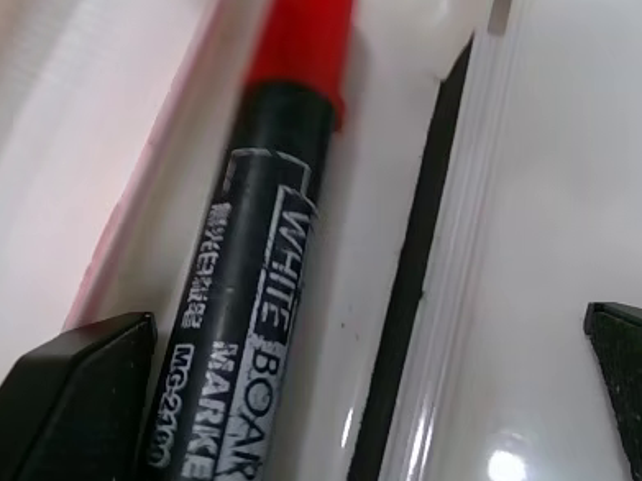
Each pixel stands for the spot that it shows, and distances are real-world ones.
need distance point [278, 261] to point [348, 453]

About 3.3 cm.

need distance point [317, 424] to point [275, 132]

About 4.6 cm.

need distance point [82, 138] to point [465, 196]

About 6.6 cm.

